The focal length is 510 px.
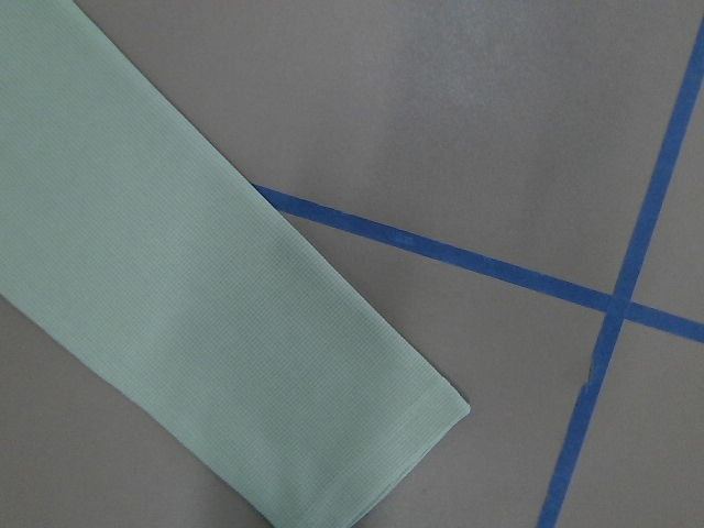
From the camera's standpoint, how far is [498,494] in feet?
0.911

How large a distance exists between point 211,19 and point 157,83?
0.048 m

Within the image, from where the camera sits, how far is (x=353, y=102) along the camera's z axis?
284 mm

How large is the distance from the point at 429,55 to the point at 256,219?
0.132 m

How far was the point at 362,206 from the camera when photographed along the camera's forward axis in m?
0.283

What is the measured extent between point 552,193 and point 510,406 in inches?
4.67

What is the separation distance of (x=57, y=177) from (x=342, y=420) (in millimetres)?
214

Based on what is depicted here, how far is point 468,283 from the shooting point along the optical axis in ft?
0.917

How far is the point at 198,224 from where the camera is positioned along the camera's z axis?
288mm

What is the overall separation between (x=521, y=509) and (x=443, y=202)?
173mm

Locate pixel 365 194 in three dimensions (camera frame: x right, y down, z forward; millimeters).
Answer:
(7, -38, 283)

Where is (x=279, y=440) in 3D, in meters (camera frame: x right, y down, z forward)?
(-0.041, 0.100, 0.285)

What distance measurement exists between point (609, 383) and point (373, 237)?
0.494 feet

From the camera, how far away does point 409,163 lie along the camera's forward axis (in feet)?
0.925

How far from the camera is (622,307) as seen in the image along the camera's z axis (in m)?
0.275

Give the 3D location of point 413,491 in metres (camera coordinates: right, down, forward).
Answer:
(0.033, 0.126, 0.280)

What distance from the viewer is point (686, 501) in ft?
0.892

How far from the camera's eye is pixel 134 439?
289 mm
